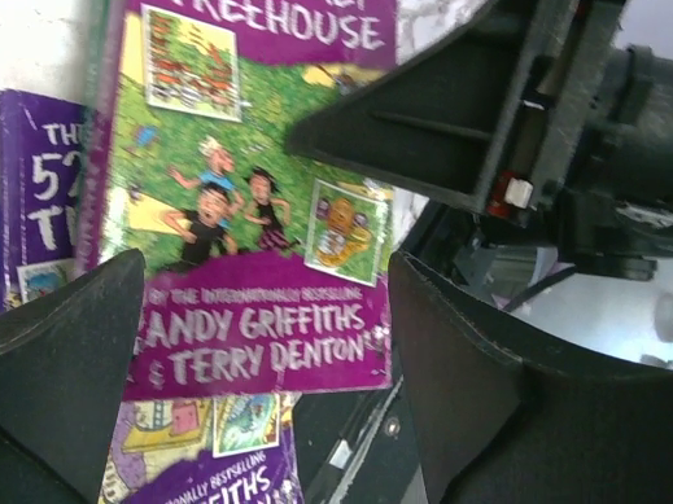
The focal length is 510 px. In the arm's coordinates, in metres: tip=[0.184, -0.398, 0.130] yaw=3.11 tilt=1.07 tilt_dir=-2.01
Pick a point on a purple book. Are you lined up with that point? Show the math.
Purple book: at (31, 150)
Spot straight below the gripper: (216, 259)
Error right in the picture ≈ -0.050 m
Error up in the picture ≈ 0.038 m
Picture right, in the arm's axes = (cos(yaw), sin(yaw)) = (cos(3.11), sin(3.11)) = (-1.000, 0.032)
Picture up, in the arm's axes = (-sin(yaw), cos(yaw)) = (-0.032, -1.000)
Move = error right * picture right + error up * picture up = -0.050 * (-1.000, 0.032) + 0.038 * (-0.032, -1.000) = (0.049, -0.040) m
Goal = tip + move = (0.184, -0.398) + (0.049, -0.040) = (0.233, -0.438) m
Distance to move = sqrt(0.049^2 + (-0.040)^2) = 0.063 m
Lined up (within 0.02 m)? 0.063 >= 0.02, so no
